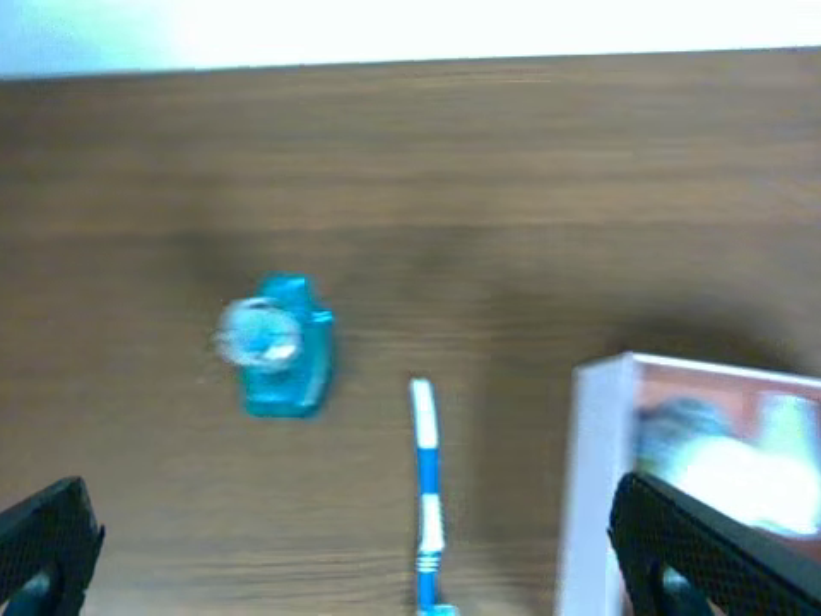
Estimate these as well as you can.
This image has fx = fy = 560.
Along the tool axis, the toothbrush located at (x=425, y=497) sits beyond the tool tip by 219 millimeters.
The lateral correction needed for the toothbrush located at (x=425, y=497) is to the right.
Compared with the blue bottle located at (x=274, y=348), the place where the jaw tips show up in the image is lower.
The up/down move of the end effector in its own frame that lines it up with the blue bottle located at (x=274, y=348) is 55 millimeters down.
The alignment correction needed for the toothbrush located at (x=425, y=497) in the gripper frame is 45 millimeters right and 216 millimeters down.
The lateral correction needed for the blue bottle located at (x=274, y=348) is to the left.
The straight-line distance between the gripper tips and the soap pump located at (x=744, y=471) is 255 millimeters.
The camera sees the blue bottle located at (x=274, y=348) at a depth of 252 millimeters.
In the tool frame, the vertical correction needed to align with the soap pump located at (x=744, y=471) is 115 millimeters down.
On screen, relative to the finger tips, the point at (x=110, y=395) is higher.
